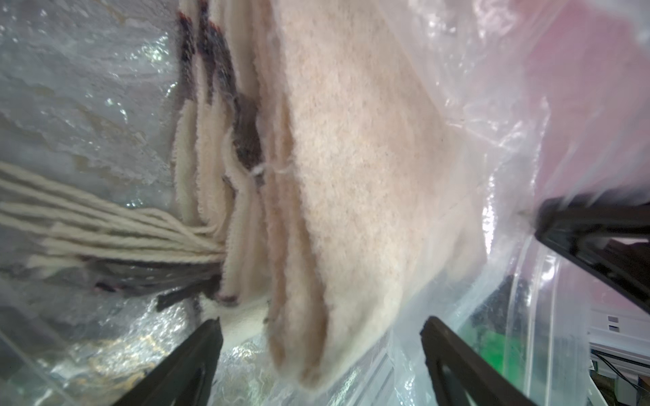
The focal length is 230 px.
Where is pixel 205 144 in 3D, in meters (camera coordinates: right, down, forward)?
(-0.064, -0.028, 0.125)

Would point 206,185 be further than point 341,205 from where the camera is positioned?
Yes

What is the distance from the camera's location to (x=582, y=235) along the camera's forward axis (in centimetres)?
10.7

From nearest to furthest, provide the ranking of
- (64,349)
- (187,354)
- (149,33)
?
(187,354) → (64,349) → (149,33)

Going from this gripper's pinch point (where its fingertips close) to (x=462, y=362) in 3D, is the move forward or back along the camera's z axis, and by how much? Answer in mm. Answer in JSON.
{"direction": "back", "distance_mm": 26}

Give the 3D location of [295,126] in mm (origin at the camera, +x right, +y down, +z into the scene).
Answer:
(-11, -27, 91)

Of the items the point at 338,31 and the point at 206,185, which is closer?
the point at 338,31

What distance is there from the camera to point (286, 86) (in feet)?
0.296

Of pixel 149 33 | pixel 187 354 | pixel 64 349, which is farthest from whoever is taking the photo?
pixel 149 33

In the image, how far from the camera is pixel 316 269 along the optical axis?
95mm

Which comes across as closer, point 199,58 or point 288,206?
point 288,206

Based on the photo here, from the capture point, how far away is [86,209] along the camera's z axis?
0.100 m

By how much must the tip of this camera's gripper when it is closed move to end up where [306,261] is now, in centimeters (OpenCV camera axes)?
(-0.7, -2.6, 0.0)

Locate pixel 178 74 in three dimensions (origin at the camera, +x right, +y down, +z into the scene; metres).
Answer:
(-0.080, -0.065, 0.126)

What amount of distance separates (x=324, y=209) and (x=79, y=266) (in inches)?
4.27

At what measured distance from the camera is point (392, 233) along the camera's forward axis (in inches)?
4.56

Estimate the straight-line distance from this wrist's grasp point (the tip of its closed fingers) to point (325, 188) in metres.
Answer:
0.055

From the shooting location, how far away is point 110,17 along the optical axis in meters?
0.106

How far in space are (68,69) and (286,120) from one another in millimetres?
96

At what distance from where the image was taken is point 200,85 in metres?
0.124

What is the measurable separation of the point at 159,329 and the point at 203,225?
2.11 inches

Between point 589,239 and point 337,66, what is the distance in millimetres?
140

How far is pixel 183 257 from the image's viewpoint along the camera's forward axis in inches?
4.79

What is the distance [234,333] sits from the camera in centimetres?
13.9

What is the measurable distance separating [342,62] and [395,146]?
0.047 m

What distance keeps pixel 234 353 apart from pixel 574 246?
7.72 inches

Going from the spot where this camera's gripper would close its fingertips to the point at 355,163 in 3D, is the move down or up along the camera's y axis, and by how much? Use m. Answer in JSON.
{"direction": "up", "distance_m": 0.066}
